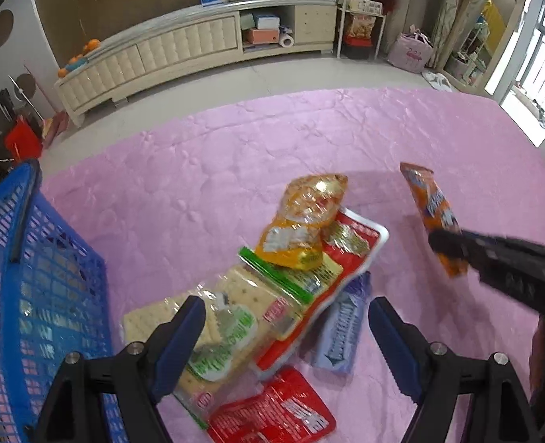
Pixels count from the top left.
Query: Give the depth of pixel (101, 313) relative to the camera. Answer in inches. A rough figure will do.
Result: 6
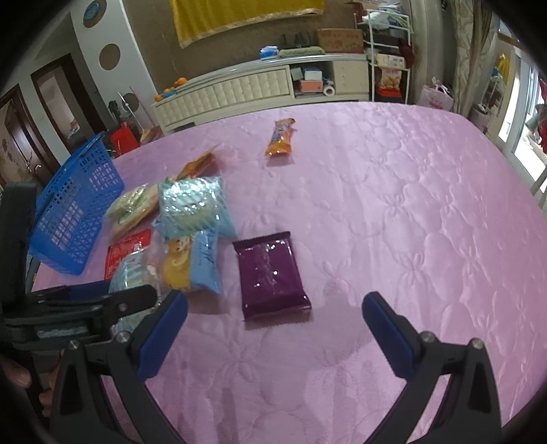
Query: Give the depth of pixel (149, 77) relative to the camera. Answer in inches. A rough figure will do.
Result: 49
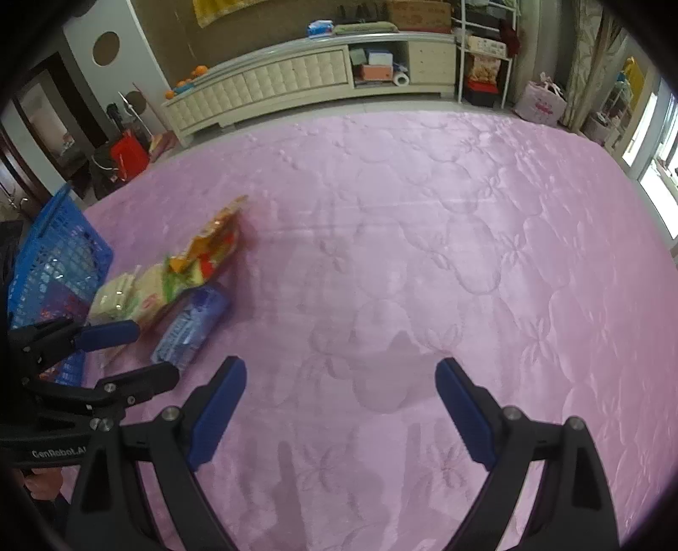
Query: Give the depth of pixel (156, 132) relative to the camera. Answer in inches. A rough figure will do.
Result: 52
